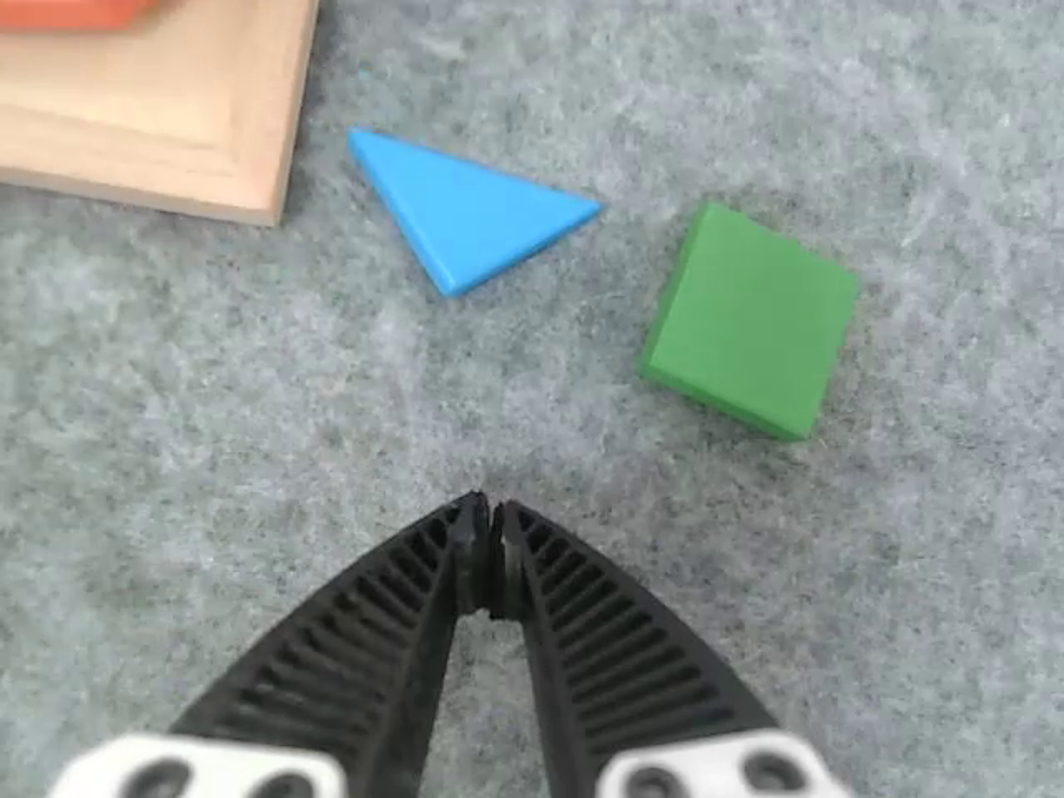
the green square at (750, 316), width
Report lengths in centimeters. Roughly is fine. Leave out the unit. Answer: 4
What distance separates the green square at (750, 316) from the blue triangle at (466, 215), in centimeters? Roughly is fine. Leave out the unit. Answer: 6
